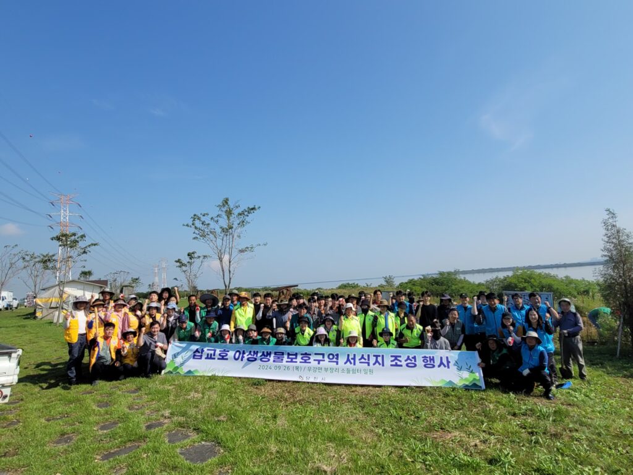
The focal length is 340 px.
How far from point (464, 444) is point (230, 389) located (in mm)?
3949

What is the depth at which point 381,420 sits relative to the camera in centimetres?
481

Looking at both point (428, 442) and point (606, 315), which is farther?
point (606, 315)

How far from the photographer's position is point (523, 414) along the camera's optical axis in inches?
200

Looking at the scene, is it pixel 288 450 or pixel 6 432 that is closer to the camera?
pixel 288 450

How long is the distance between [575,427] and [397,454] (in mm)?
2678

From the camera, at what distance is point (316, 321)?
8680mm

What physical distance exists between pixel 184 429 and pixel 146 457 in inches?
33.0

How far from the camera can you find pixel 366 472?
11.5 ft

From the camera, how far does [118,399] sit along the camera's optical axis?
574 centimetres

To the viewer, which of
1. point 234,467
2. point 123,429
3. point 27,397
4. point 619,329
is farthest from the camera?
point 619,329

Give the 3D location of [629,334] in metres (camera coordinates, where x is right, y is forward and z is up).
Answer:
(9.78, 10.52, -3.04)

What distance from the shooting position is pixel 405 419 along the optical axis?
15.9 ft

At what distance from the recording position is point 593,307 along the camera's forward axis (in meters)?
15.2

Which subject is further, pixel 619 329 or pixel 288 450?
pixel 619 329

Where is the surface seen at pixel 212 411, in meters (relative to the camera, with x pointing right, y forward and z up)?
(-1.57, 5.08, -2.63)

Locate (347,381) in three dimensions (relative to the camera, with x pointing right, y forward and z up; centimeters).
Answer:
(60, 642, -275)

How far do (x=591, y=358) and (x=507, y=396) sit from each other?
589cm

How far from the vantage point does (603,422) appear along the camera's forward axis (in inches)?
187

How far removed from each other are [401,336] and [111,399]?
5829 mm

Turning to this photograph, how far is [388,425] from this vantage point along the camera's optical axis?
466 centimetres

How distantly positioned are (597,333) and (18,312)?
4487cm

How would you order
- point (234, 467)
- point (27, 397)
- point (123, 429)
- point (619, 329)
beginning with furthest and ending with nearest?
point (619, 329)
point (27, 397)
point (123, 429)
point (234, 467)
